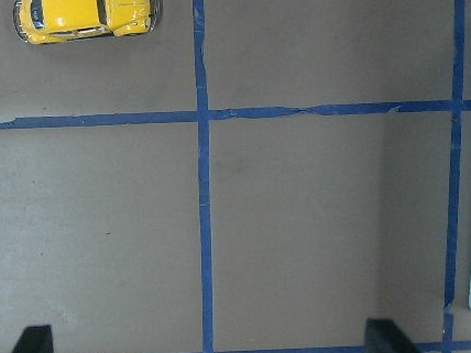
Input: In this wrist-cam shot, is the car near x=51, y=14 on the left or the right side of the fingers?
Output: left
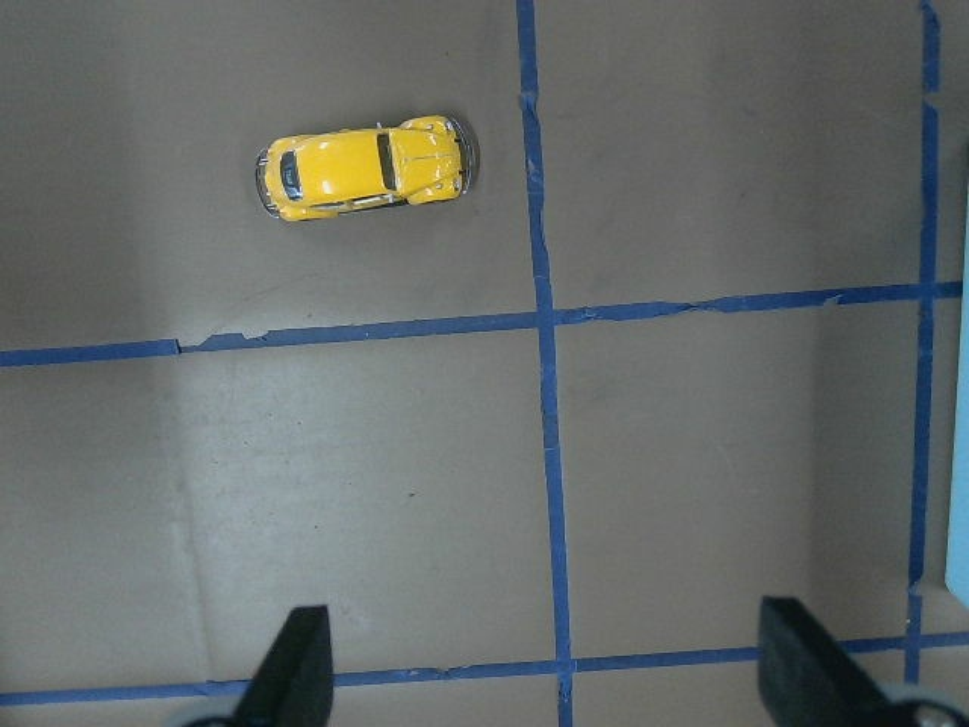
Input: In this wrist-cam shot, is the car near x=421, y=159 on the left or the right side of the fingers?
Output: left
